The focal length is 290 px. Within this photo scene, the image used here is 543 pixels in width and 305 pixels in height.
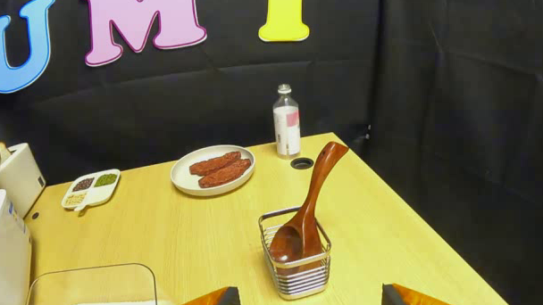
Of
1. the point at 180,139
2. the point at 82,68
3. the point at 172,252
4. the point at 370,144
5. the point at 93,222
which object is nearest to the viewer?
the point at 172,252

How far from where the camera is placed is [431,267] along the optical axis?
1.104 ft

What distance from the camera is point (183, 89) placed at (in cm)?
78.0

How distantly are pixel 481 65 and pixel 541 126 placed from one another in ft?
0.85

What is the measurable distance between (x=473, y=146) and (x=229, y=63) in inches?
30.37

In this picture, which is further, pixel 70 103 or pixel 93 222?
pixel 70 103

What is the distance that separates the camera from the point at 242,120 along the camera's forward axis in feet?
2.90

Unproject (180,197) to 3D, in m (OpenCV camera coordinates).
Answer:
(-0.195, 0.106, 0.582)

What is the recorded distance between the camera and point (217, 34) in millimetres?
747

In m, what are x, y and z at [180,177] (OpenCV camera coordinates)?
(-0.214, 0.063, 0.646)

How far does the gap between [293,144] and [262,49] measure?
1.189 feet

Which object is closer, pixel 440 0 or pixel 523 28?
pixel 523 28

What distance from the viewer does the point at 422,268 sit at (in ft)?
1.11

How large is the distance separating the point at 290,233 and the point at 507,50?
75.5 centimetres

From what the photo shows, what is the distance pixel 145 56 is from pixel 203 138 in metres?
0.33

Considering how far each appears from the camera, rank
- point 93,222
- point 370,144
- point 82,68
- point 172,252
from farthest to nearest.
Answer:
1. point 370,144
2. point 82,68
3. point 93,222
4. point 172,252

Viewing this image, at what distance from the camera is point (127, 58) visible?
2.232 ft

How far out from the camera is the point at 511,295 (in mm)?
555

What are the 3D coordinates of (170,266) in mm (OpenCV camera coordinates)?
(-167, 200, 401)

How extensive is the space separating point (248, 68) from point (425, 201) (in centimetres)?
77.8

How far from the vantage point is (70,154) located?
712mm

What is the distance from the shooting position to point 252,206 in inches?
21.02

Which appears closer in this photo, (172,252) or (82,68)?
(172,252)
